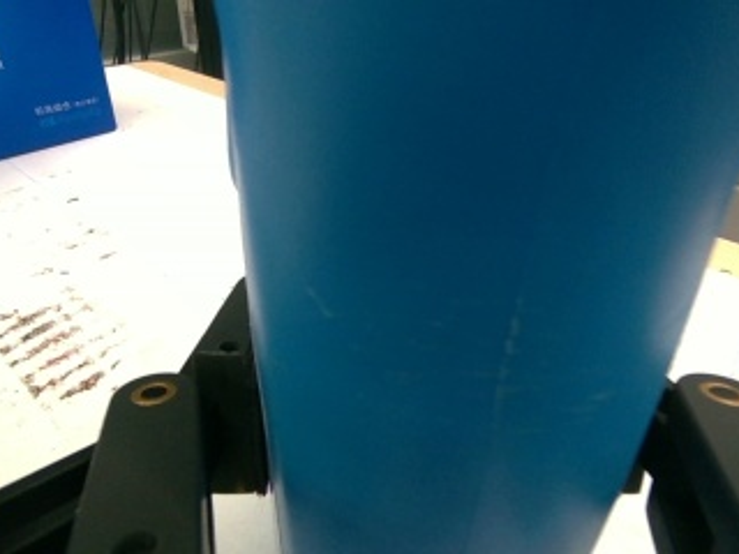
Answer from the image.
Which of the spot at x=28, y=365 and the spot at x=206, y=372 is at the greater distance from the camera?
A: the spot at x=206, y=372
B: the spot at x=28, y=365

B

Which of the bottle @ x=469, y=231 and the spot at x=56, y=42 is at the greater distance from the camera?
A: the spot at x=56, y=42
B: the bottle @ x=469, y=231

A

Which of the spot at x=1, y=93 and the spot at x=497, y=469 is at the greater distance from the camera?
A: the spot at x=497, y=469
B: the spot at x=1, y=93

B

Which of the spot at x=8, y=95 and the spot at x=3, y=527 is at the greater distance from the camera?
A: the spot at x=8, y=95
B: the spot at x=3, y=527

A

I'm wondering how far the spot at x=497, y=469 is from the bottle @ x=469, y=231. [millimeters]

31 mm

